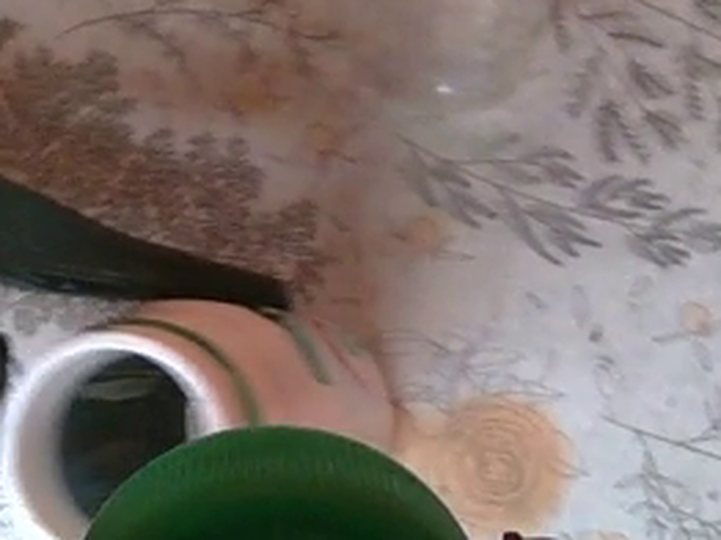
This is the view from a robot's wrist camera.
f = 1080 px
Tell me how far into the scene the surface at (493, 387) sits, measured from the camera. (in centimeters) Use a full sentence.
In camera coordinates, the surface at (493, 387) has a depth of 34.8 centimeters.

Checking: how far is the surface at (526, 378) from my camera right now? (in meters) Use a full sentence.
In this image, the depth of the surface at (526, 378) is roughly 0.348 meters.

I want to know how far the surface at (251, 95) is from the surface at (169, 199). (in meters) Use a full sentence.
The vector from the surface at (251, 95) to the surface at (169, 199) has a length of 0.046 meters.

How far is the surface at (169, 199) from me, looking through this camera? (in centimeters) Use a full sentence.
From where the picture was taken, the surface at (169, 199) is about 36.6 centimeters away.

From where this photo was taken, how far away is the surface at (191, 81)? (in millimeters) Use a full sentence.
The surface at (191, 81) lies at roughly 371 millimeters from the camera.

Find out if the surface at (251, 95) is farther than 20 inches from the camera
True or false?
false

